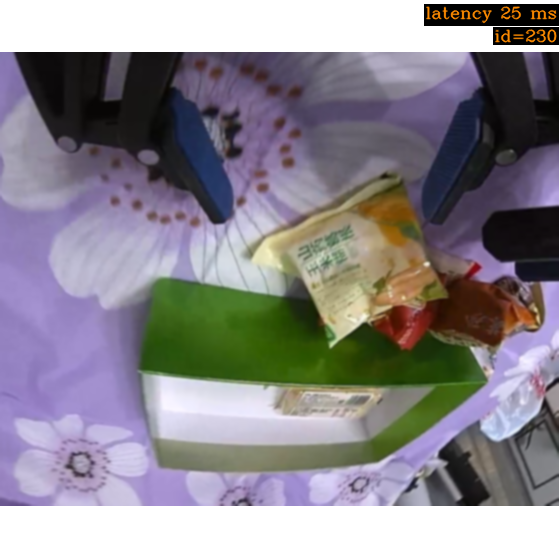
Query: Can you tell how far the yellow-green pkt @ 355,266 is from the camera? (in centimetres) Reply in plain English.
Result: 16.5 cm.
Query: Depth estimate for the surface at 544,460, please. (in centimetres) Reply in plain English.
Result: I'd say 132.9 cm.
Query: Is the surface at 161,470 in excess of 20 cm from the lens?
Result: yes
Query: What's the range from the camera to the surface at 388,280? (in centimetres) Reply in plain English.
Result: Its depth is about 15.7 cm.
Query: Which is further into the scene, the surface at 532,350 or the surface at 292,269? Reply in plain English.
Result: Farther: the surface at 532,350
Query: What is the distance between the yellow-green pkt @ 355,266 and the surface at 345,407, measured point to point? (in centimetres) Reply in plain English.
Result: They're about 21.4 cm apart.
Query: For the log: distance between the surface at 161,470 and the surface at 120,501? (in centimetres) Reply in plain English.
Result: roughly 10.0 cm
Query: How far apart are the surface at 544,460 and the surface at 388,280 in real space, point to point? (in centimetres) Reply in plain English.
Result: I get 259.9 cm.
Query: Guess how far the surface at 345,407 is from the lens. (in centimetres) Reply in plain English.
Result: The camera is 31.5 cm from the surface at 345,407.
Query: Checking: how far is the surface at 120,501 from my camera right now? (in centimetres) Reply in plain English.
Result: 35.3 cm or so.
